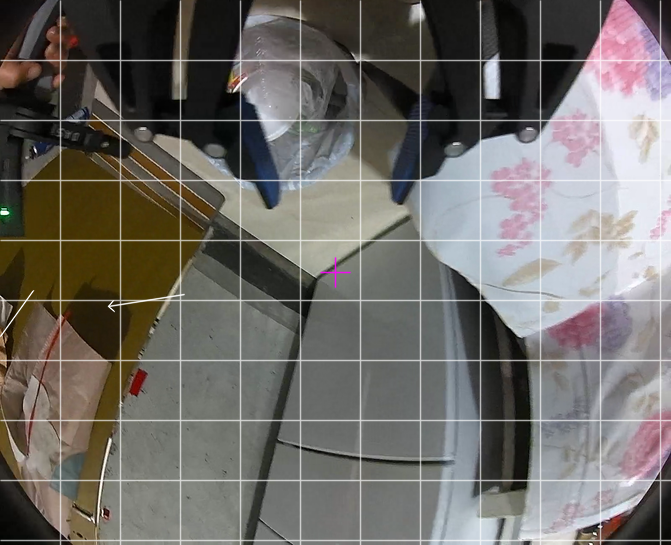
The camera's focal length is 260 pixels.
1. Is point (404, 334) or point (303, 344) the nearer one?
point (404, 334)
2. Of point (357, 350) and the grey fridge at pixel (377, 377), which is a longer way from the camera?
point (357, 350)
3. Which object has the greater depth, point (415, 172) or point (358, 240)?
point (358, 240)
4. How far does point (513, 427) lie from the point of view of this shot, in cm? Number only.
31.4
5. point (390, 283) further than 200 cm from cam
No
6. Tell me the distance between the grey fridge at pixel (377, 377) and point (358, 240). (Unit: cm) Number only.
45.6
